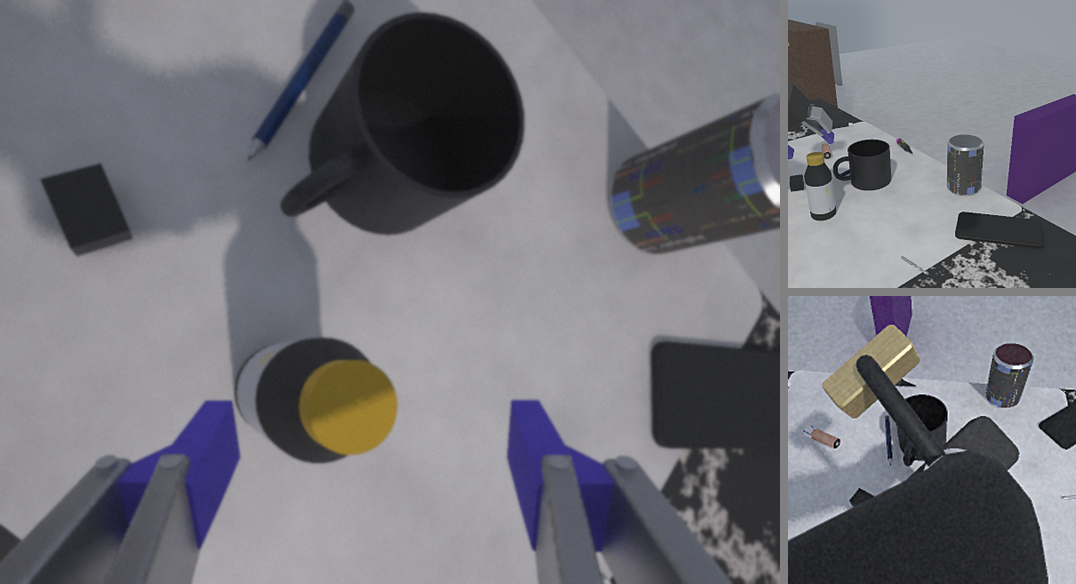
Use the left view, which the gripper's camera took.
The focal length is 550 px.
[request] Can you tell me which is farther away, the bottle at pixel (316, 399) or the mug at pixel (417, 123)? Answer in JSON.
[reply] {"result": "mug"}
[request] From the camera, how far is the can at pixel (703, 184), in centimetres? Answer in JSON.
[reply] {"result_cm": 32.2}
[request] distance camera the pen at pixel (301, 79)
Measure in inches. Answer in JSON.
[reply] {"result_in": 12.1}
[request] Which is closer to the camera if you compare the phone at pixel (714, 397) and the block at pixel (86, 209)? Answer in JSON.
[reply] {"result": "block"}
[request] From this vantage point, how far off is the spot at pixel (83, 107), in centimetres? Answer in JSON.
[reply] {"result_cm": 27.3}
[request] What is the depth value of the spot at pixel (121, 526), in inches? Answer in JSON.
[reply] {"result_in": 5.0}
